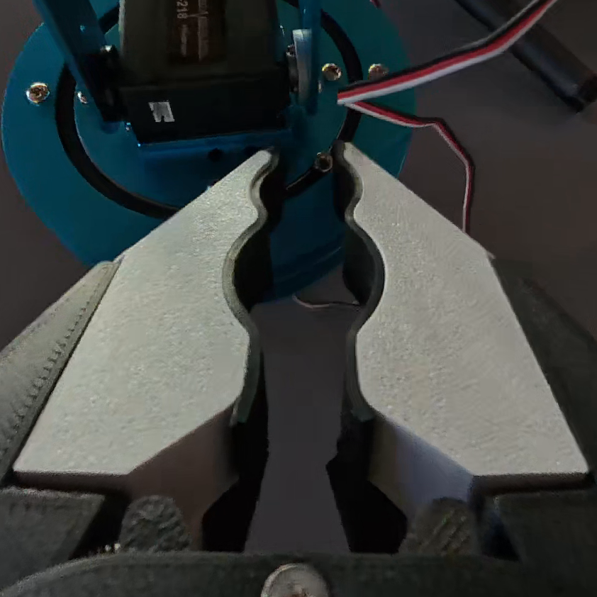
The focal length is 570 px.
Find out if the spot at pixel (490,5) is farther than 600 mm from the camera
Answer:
no
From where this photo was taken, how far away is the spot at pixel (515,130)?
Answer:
244 mm
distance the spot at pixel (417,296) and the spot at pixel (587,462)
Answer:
31 mm
